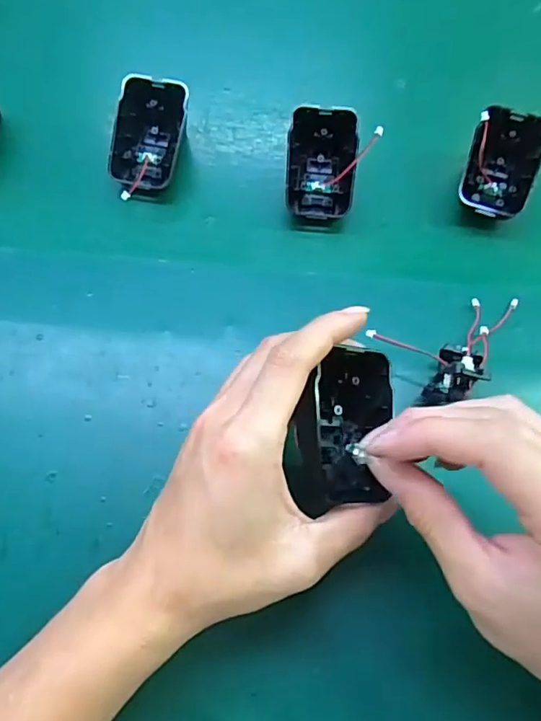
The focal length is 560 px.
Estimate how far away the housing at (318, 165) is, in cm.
36.6
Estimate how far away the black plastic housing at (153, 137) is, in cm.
36.8
